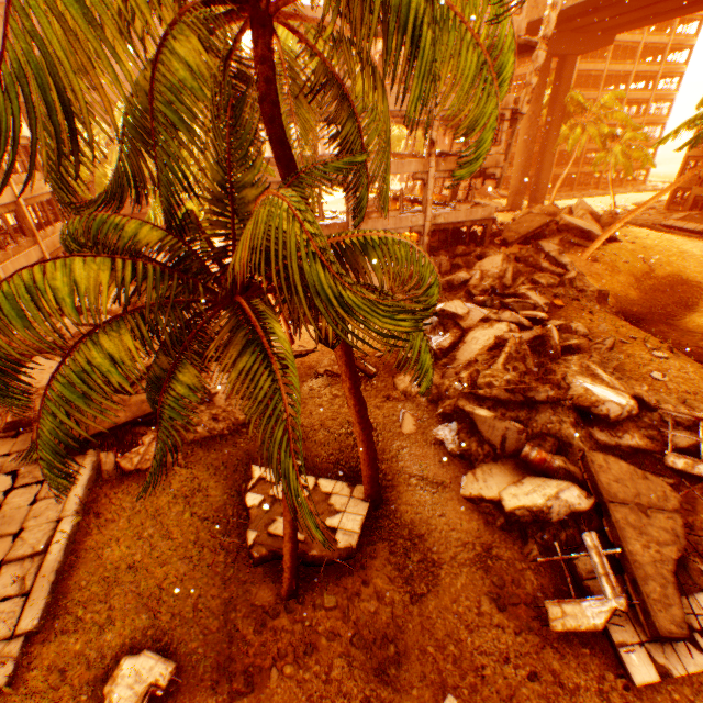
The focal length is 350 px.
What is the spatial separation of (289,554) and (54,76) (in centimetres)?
754

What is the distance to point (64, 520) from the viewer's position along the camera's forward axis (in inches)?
344

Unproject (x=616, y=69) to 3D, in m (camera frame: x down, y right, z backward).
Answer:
(-37.40, 35.21, -46.66)

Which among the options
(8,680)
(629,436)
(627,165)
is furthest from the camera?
(627,165)

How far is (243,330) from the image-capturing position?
2814 millimetres

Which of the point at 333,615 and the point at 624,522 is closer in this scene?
the point at 333,615

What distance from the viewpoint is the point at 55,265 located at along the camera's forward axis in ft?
8.34

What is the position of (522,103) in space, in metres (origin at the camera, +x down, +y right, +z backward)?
(-14.62, 10.08, -20.75)

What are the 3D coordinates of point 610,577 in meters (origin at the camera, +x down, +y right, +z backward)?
(4.38, 5.02, -6.82)

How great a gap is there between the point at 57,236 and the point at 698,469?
32.5m

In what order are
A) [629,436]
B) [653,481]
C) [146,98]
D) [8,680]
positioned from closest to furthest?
[146,98] < [8,680] < [653,481] < [629,436]

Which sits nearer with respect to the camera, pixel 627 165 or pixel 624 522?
pixel 624 522

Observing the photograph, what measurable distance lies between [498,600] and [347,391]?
5665 millimetres

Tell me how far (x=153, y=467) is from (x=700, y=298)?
106ft

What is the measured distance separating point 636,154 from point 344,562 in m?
41.6

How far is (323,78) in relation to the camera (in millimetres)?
4637

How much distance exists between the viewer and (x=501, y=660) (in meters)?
6.83

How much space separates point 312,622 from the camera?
23.7 ft

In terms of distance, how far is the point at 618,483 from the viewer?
8656mm

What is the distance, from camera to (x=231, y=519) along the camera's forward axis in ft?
29.4

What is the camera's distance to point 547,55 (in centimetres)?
3189

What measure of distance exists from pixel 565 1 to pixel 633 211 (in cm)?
1744

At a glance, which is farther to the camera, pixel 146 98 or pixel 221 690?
pixel 221 690
